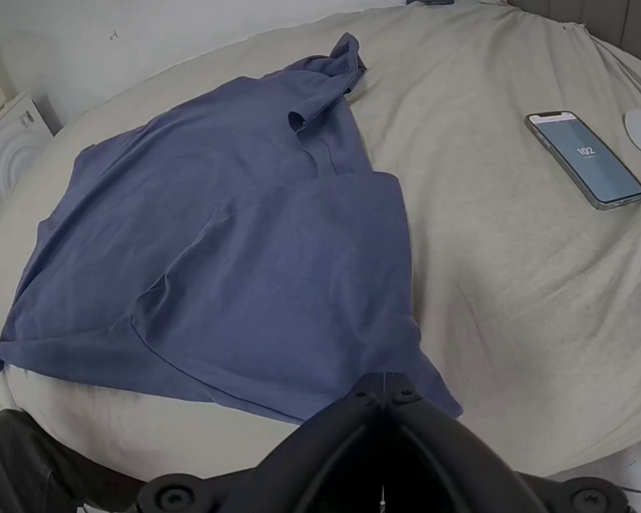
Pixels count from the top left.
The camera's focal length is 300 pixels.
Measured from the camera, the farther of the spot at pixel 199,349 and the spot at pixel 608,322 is the spot at pixel 199,349.
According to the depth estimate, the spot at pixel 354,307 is 0.182 meters from the camera.
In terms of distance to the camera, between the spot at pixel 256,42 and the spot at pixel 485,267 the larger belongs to the spot at pixel 256,42.
